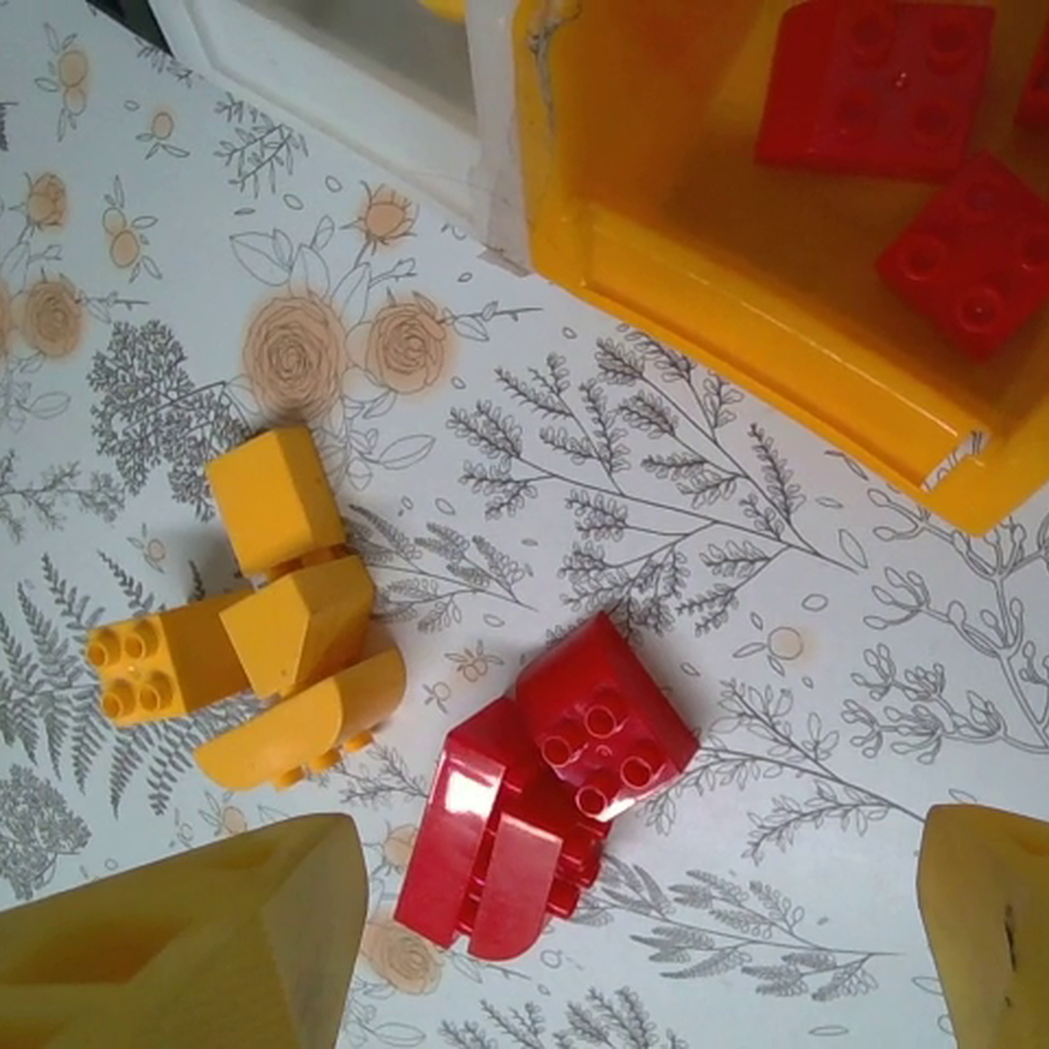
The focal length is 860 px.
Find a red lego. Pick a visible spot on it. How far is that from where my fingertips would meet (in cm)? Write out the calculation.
Where the fingertips would meet: at (642, 848), depth ≈ 9.3 cm
Red lego: at (875, 92), depth ≈ 18.3 cm
Ahead = object depth − fingertip depth = 18.3 − 9.3 = 9.0 cm
Right of the fingertips ≈ 5.2 cm
Down from the fingertips ≈ -12.9 cm
Straight-line distance = √(ahead² + right² + down²) = √(9.0² + 5.2² + (-12.9)²) = 16.6 cm
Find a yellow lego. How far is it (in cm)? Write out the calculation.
Location: (272, 497)
Edge pixels: (224, 520), (326, 481)
Span in the image = √((326 − 224)² + (520 − 481)²) = 109 px
Physical span ≈ 3.4 cm
Distance from the camera = focal length × physical span ÷ span in the image = 860 × 3.4 ÷ 109 = 26.8 cm
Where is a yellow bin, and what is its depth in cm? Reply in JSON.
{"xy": [724, 224], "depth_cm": 21.4}
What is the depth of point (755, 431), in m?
0.22
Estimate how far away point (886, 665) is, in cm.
21.8
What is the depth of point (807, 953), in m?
0.24
